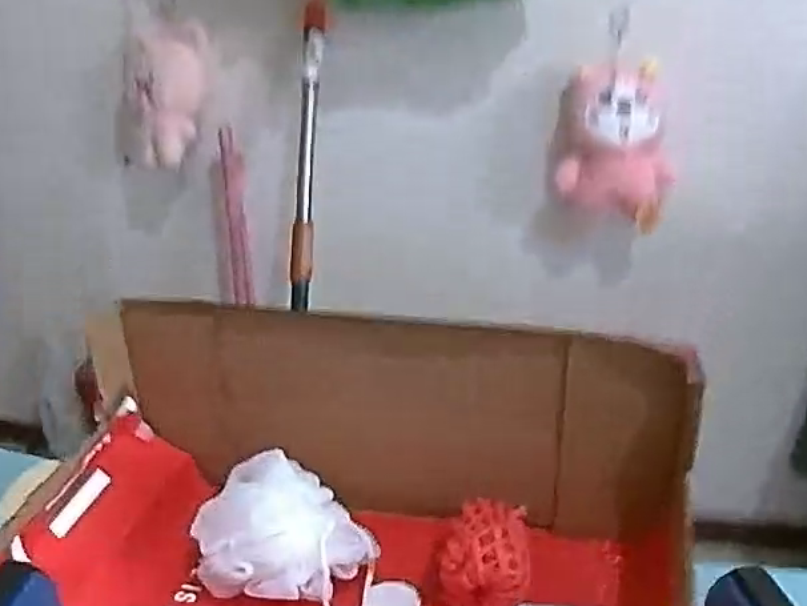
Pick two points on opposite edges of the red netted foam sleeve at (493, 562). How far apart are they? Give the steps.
True size ~ 4.9 cm
Edge pixels: (437, 562), (529, 562)
Size in pixels = 529 - 437 = 92 px
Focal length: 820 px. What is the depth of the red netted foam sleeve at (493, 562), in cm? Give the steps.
Depth = focal length * true size / size in pixels = 820 * 4.9 / 92 = 43.7 cm
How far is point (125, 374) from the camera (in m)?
0.527
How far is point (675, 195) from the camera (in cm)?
124.3
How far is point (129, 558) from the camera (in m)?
0.469
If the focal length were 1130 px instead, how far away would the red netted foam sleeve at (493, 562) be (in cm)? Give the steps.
Depth = focal length * true size / size in pixels = 1130 * 4.9 / 92 = 60.2 cm
